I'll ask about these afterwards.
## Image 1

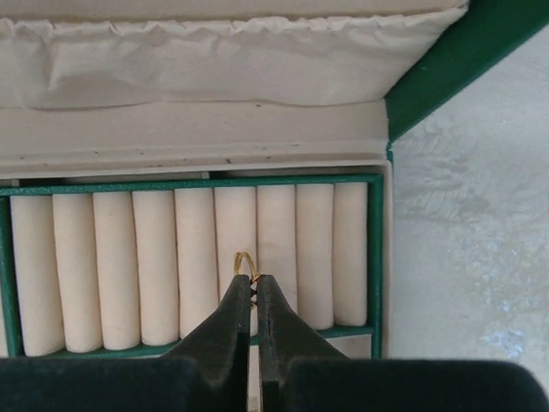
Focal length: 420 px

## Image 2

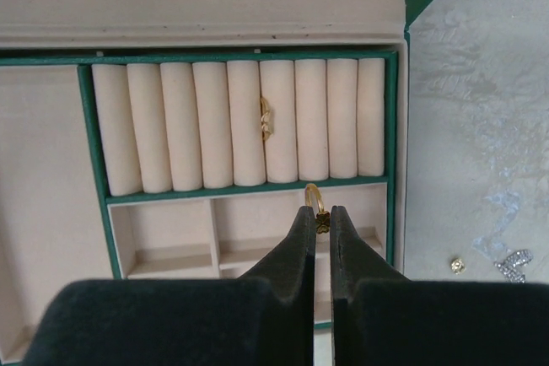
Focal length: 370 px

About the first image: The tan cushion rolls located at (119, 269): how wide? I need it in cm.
1.5 centimeters, roughly.
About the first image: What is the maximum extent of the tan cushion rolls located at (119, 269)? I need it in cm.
Around 6.1 centimeters long.
